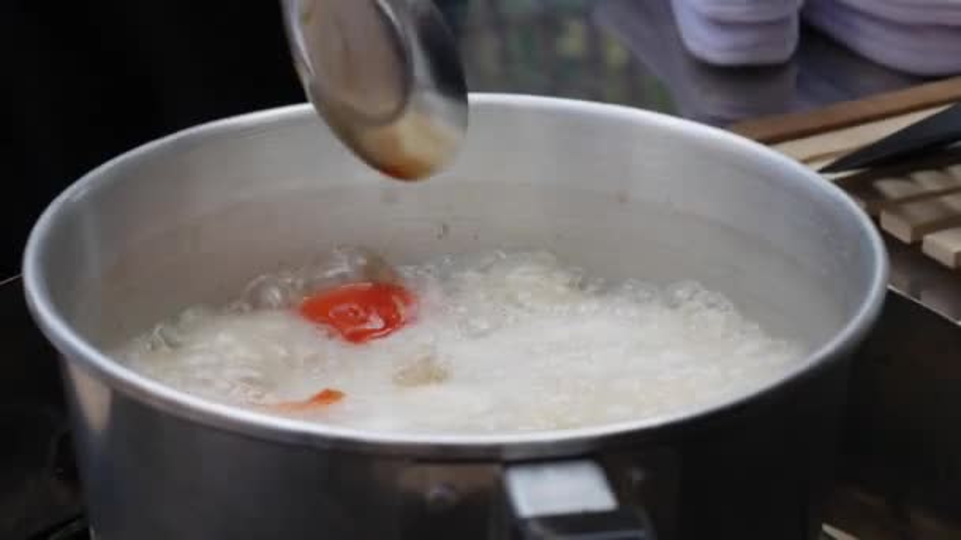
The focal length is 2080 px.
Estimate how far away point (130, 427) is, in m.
0.64
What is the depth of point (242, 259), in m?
0.84
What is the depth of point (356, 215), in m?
0.85
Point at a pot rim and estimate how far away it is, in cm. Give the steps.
Location: (433, 441)
Edges: (41, 327), (882, 289)
Size in pixels = sqrt((882 - 41)^2 + (327 - 289)^2) = 842 px
Actual size ≈ 25.1 cm
Distance from the camera = focal length * actual size / size in pixels = 2080 * 25.1 / 842 = 62.0 cm
